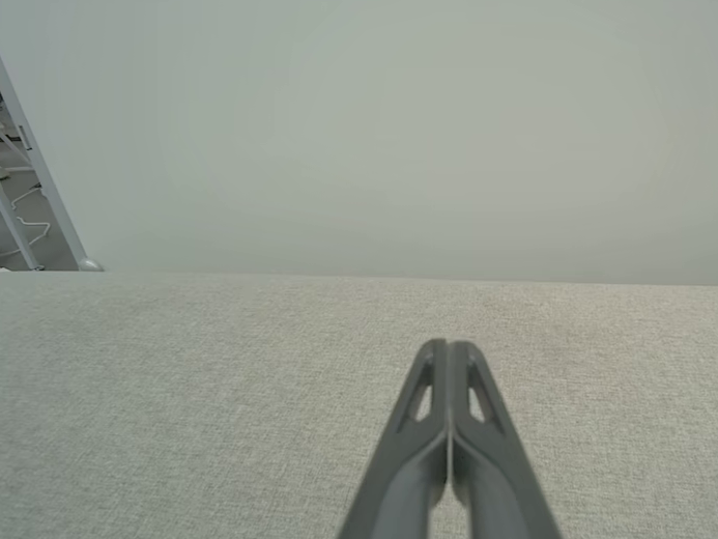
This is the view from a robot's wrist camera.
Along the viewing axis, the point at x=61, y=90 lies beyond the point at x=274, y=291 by 26.9 cm.
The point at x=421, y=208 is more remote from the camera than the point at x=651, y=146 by 12.3 cm.
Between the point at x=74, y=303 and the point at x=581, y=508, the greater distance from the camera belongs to the point at x=74, y=303.
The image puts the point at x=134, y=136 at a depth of 69.0 cm.
